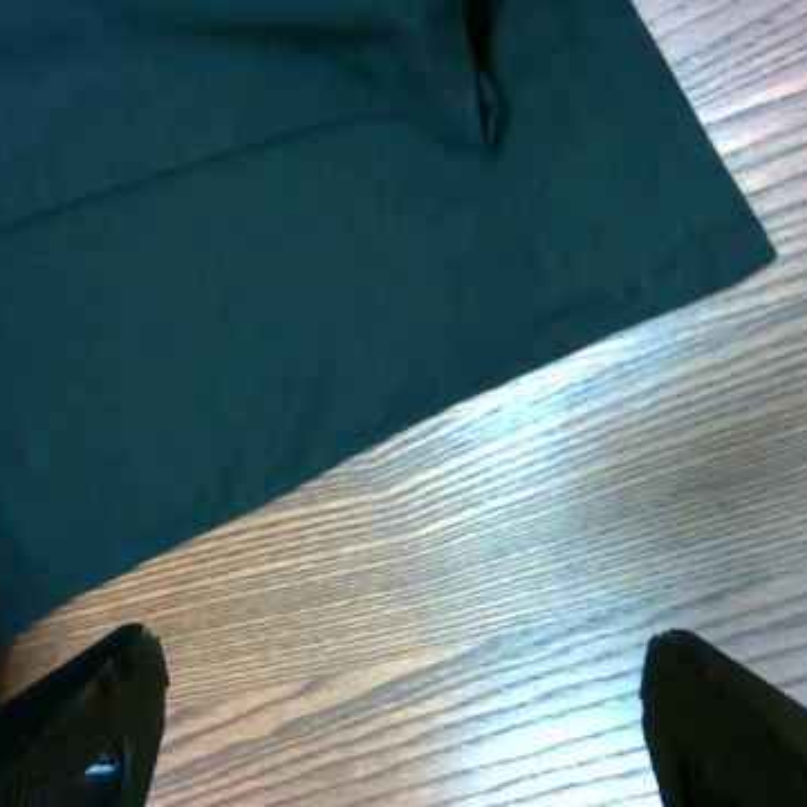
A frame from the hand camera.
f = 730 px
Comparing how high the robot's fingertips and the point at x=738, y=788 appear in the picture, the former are higher.
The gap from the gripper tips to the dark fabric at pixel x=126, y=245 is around 11.4 inches.
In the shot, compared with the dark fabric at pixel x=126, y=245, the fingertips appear lower.
